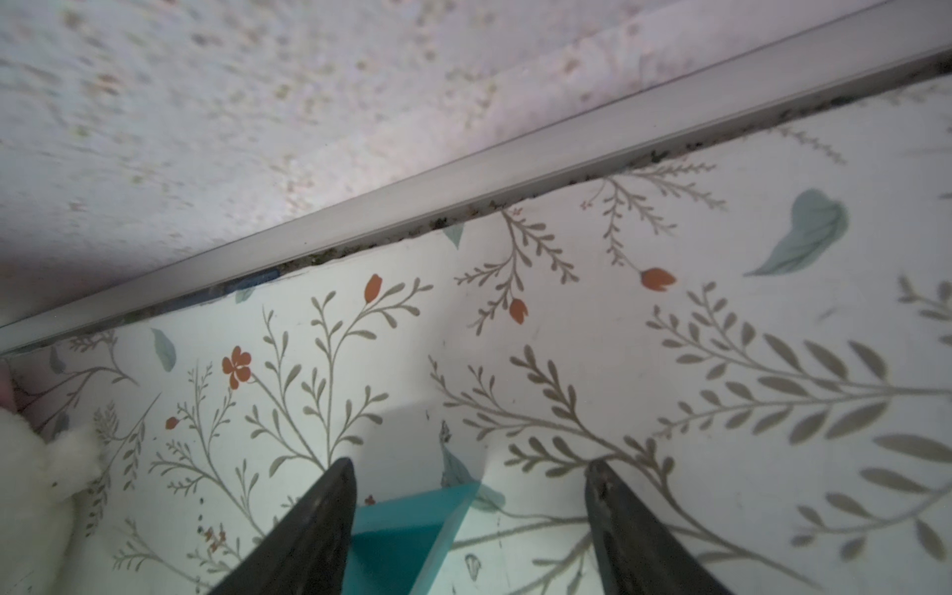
**From the wrist camera view, how far is the aluminium rail seen at (463, 190) from the fingertips?**
roughly 4.0 inches

